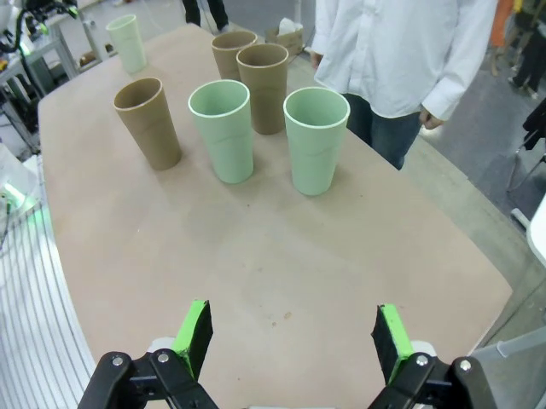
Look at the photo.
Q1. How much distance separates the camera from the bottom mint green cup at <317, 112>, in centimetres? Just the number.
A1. 43.6

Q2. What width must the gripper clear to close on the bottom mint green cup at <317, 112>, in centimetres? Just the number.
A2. 7.5

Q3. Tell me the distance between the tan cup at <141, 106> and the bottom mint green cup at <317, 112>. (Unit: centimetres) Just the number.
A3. 26.7

